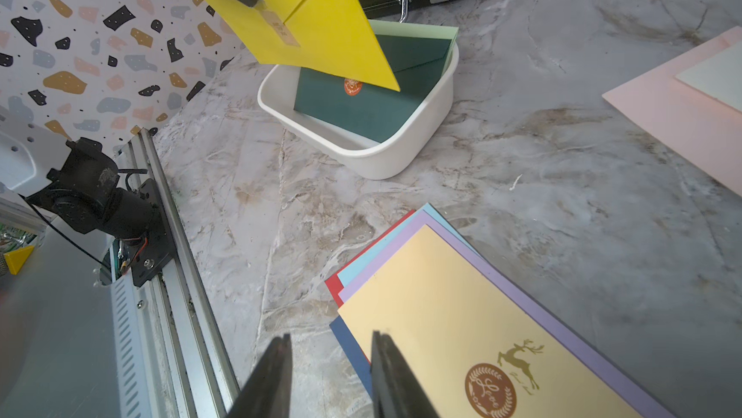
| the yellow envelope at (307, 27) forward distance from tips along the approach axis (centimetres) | 19 |
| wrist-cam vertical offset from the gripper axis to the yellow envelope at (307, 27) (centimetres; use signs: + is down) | -9 |
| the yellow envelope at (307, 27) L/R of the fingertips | left |
